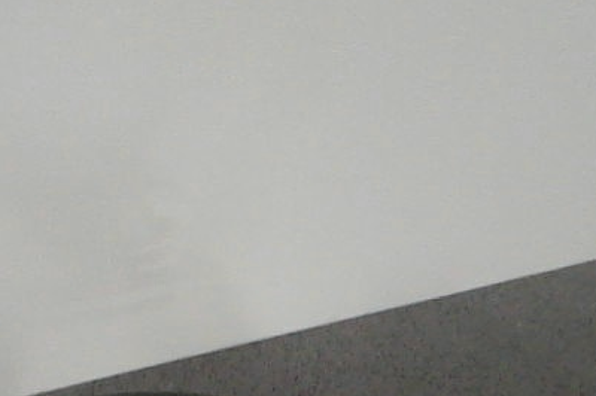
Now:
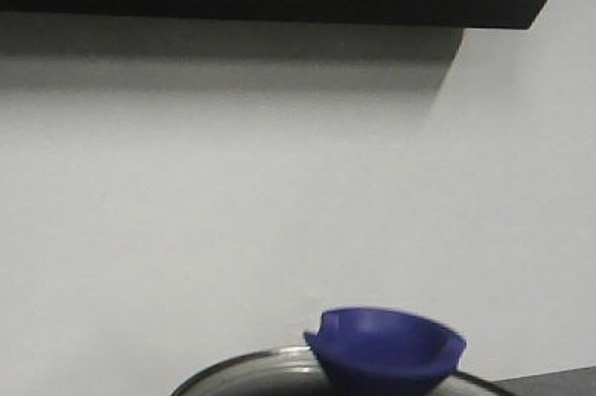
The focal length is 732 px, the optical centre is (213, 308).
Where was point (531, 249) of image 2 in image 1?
[456, 140]
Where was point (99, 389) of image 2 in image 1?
out of view
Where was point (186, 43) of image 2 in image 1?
out of view
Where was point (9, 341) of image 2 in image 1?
out of view
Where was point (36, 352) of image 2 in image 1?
out of view
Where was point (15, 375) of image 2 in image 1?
out of view
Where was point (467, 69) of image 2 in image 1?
out of view
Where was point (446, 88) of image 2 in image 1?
out of view
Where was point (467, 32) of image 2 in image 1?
out of view
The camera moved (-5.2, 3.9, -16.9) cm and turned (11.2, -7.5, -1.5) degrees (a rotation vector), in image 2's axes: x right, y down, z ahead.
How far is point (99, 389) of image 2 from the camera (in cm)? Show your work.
Same point in image 1: out of view, so can't triangulate
Estimated depth ≈ 53.1 cm
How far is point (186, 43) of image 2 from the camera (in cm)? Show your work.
Same point in image 1: out of view, so can't triangulate
Estimated depth ≈ 46.3 cm
